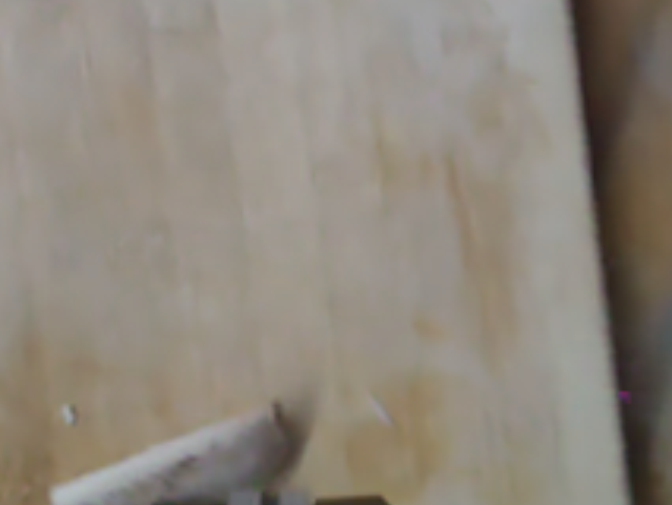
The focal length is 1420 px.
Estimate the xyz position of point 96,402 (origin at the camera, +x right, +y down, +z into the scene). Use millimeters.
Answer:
(-66, 41, 397)

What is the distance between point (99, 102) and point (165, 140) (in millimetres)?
21

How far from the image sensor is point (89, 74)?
38.6 centimetres

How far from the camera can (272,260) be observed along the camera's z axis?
0.40 metres

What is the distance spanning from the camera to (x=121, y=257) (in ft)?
1.29

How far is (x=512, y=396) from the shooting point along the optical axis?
40.6 cm

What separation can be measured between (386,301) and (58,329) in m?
0.09

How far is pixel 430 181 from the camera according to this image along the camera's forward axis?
0.40 metres

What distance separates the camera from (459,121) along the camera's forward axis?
15.53 inches

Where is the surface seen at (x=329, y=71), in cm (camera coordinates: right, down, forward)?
(-0.2, -5.0, 39.0)

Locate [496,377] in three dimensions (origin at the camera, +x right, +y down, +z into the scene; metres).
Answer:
(0.045, 0.035, 0.405)

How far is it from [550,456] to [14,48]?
0.19m

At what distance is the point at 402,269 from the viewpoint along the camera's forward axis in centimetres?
39.9

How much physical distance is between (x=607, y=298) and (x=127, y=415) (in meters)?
0.14

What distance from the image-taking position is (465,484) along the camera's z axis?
1.340 ft

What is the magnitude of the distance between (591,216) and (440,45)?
0.06 metres

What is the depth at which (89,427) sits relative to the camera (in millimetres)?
398

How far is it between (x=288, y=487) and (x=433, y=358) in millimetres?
54
